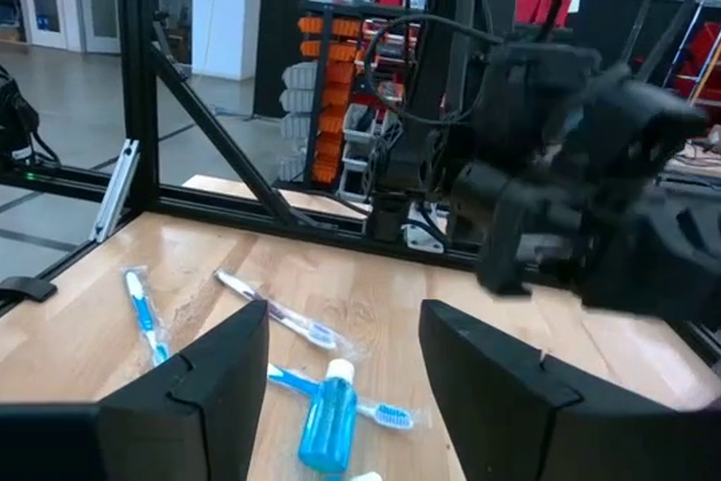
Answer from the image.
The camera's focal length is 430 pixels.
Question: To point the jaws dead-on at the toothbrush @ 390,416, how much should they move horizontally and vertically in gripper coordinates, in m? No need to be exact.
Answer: right: 0.06, down: 0.19

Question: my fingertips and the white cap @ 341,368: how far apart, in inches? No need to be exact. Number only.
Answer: 11

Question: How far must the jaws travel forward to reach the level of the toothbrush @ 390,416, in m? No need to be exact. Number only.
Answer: 0.18

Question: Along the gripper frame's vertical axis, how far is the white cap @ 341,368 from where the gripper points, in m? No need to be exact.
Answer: down: 0.17

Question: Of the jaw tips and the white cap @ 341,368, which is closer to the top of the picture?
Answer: the jaw tips

